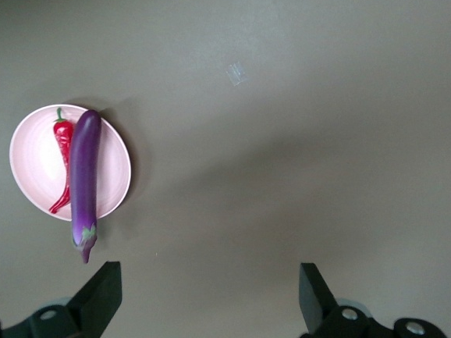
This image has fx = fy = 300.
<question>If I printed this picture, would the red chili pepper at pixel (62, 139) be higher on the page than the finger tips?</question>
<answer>Yes.</answer>
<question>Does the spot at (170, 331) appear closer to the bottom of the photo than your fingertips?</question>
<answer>Yes.</answer>
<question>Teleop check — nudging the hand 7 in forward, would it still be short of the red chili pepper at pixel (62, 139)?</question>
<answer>Yes.</answer>
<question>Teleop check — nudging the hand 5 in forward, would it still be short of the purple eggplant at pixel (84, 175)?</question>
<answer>Yes.</answer>
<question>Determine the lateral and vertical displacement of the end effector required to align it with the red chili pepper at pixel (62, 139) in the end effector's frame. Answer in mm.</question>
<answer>Left: 253 mm, up: 58 mm.</answer>
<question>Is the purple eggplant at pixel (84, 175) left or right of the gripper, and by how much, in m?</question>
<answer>Left: 0.211 m.</answer>
